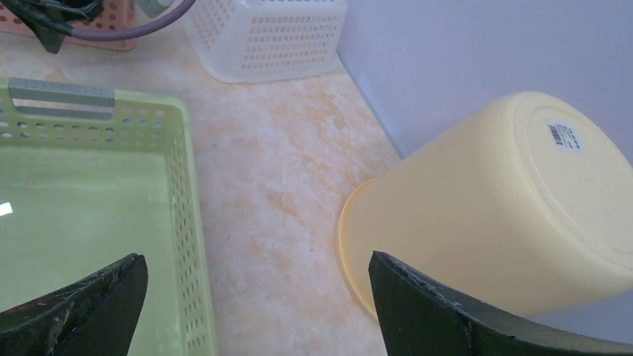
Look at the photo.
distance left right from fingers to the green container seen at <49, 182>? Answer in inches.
I'd say 8.9 inches left.
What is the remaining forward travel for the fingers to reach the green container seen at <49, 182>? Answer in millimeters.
197 millimeters.
